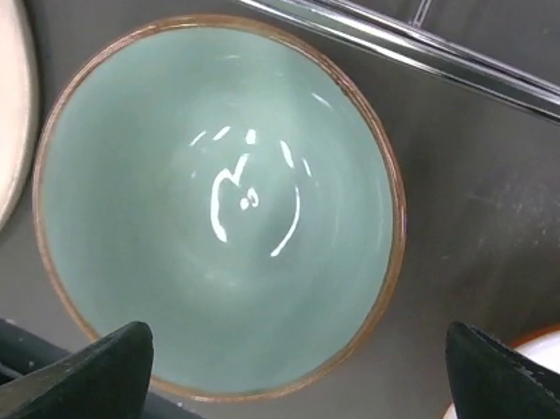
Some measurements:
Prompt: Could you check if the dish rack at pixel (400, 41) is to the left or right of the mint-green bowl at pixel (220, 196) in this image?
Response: Right

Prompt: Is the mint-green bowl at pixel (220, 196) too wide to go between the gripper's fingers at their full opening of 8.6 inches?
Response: No

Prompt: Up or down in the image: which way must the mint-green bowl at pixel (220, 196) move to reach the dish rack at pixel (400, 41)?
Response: Up

